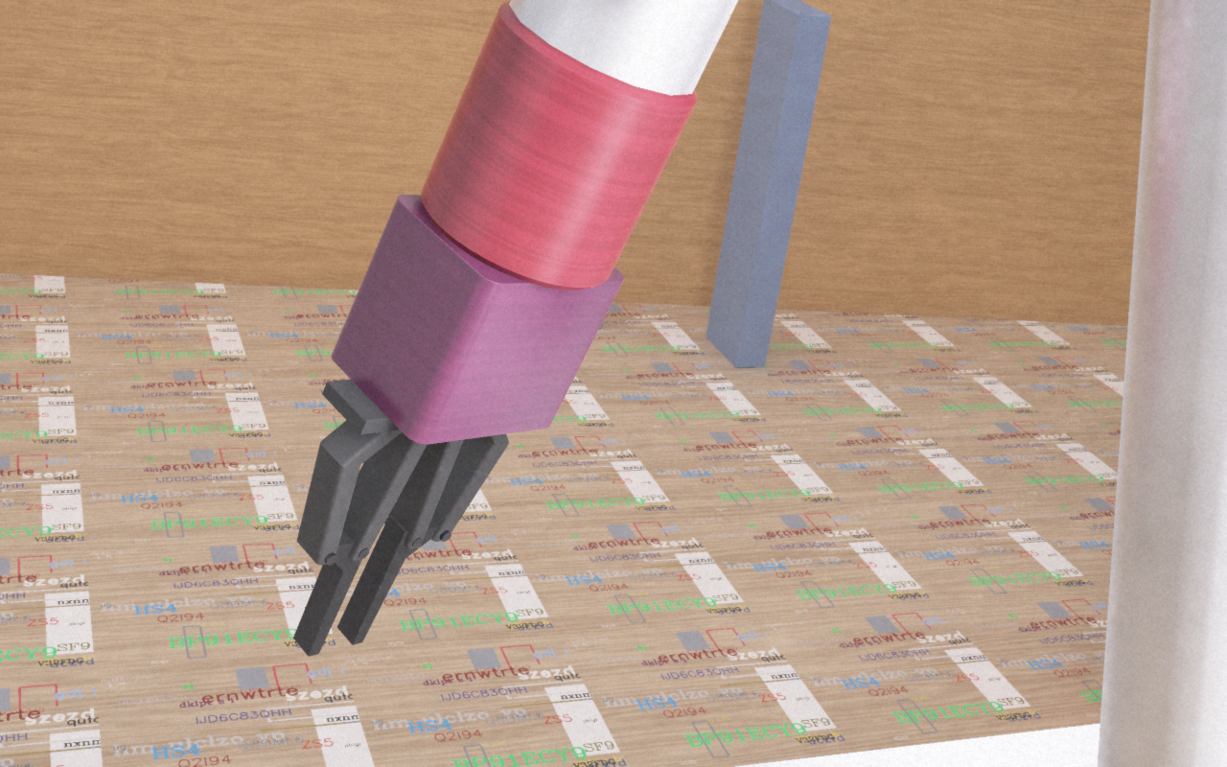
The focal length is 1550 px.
The distance separating the surface at (340, 10) and the surface at (537, 1) is roughly 3.2 m.
The distance separating the surface at (173, 734) and the surface at (712, 228) is roughly 2.1 m.
The distance separating the surface at (92, 371) and the surface at (940, 628) is roughly 1.8 m.
Measured from the camera, the surface at (940, 628) is 2.7 m away.
In this image, the depth of the surface at (340, 10) is roughly 3.5 m.
Relative to the camera, the surface at (537, 1) sits at a depth of 0.5 m.
Measured from the camera, the surface at (1206, 272) is 0.4 m away.
Of the two, the surface at (92, 371) and the surface at (173, 734), the farther is the surface at (92, 371).
